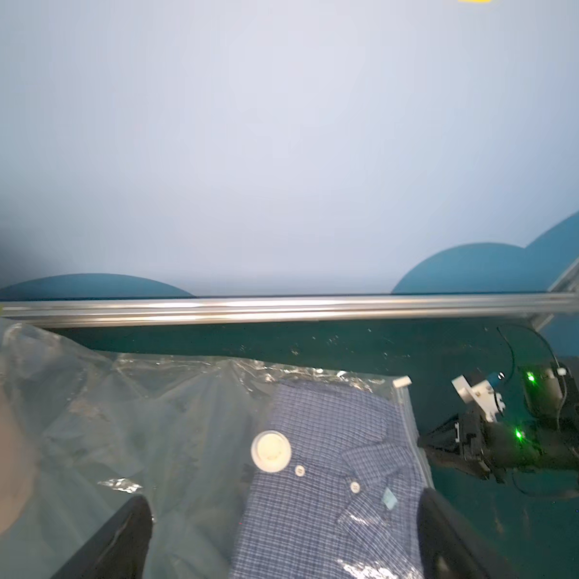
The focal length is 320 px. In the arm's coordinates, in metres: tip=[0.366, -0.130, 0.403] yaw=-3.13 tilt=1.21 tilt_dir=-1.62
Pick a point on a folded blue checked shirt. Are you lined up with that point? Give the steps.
Folded blue checked shirt: pixel (326, 476)
Where the gripper would land if lowered vertically: (231, 573)
Gap right in the image ≈ 0.119 m
Gap up in the image ≈ 0.098 m
Image right, in the arm's axes = (cos(yaw), sin(yaw)) = (cos(-3.13), sin(-3.13)) = (-1.000, -0.012)
Image up, in the arm's axes = (-sin(yaw), cos(yaw)) = (0.012, -1.000)
Move = gap right · image right + gap up · image up = 0.119 · (-1.000, -0.012) + 0.098 · (0.012, -1.000) = (-0.118, -0.099) m
Target = tip + move = (0.366, -0.130) + (-0.118, -0.099) = (0.248, -0.229) m
Distance to move = √((-0.118)² + (-0.099)²) = 0.154 m
Lined up (within 0.02 m)? 0.154 ≥ 0.02, so no
